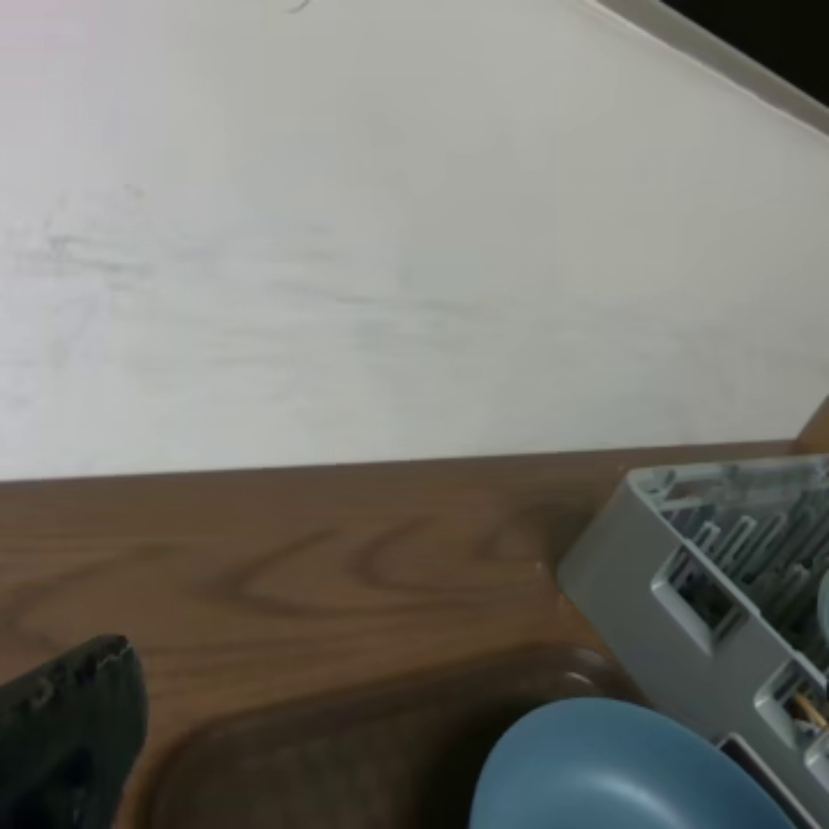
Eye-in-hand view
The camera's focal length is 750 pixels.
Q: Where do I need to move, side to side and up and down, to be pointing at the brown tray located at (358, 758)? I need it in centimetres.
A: left: 6.7cm, then down: 25.1cm
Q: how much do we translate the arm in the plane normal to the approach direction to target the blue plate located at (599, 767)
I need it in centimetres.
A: right: 6.1cm, then down: 28.1cm
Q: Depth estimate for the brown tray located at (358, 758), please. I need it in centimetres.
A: 37.9cm
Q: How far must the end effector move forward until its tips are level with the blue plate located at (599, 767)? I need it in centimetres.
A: 21.0cm
